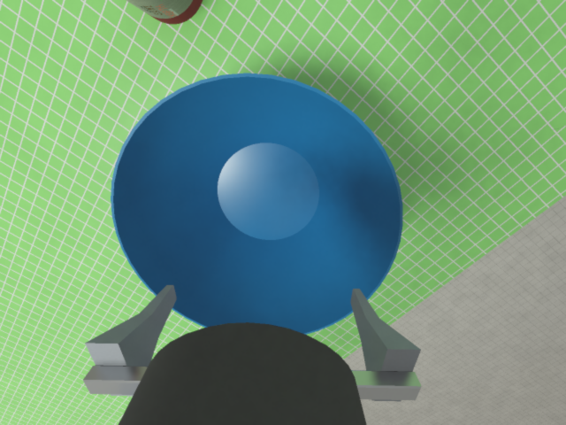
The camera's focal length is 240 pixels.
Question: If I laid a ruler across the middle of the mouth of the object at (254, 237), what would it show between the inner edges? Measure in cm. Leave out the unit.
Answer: 21

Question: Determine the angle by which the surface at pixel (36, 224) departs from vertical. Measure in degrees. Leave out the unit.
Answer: 90

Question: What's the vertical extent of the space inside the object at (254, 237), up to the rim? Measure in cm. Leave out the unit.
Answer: 9

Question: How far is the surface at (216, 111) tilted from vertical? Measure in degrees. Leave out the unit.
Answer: 26

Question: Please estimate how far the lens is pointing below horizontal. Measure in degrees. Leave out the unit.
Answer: 67

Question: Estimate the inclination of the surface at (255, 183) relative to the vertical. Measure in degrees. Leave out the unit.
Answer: 90

